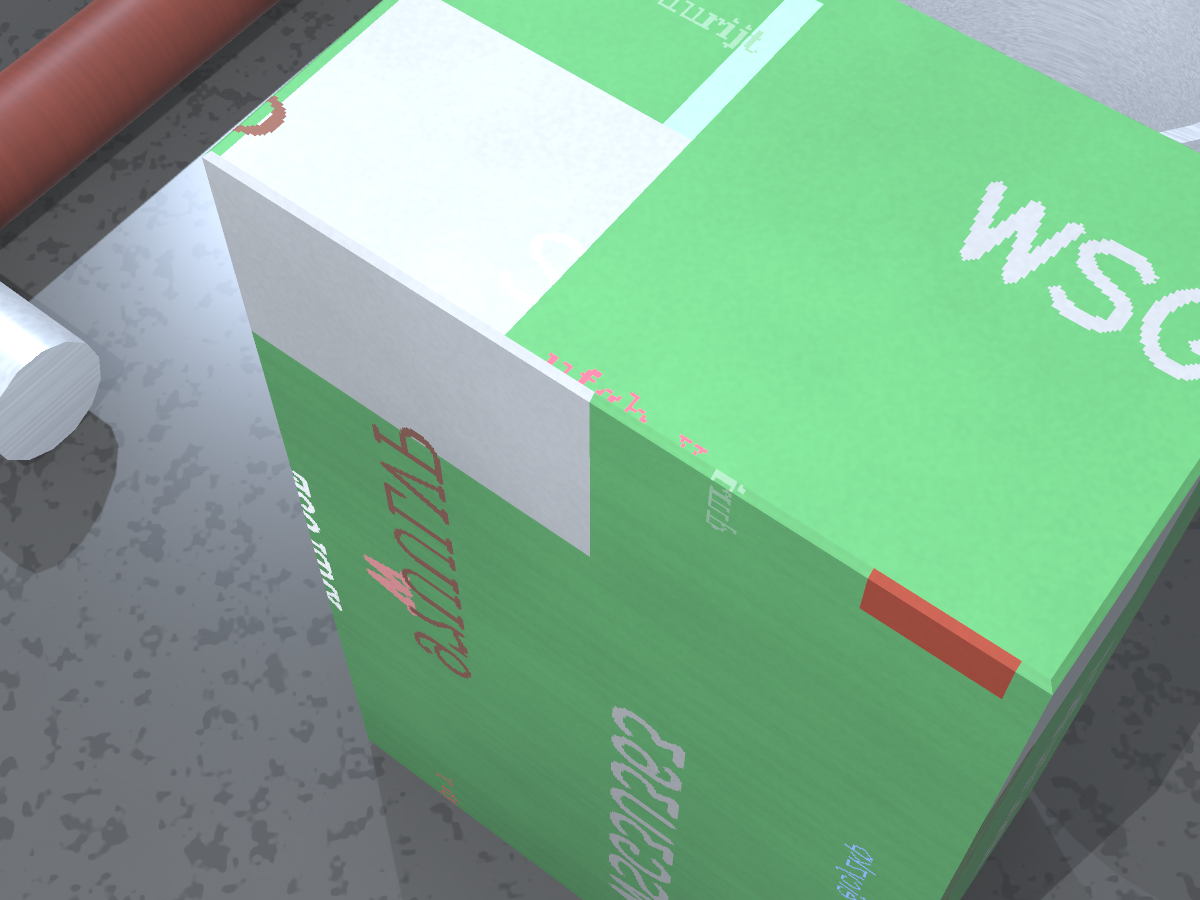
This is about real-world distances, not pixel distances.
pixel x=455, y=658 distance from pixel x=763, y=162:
97mm
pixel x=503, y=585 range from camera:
212mm
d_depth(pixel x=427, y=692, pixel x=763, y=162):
88mm
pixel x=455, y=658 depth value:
245mm
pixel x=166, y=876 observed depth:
299mm
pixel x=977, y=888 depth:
298mm
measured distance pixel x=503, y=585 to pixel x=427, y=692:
59mm
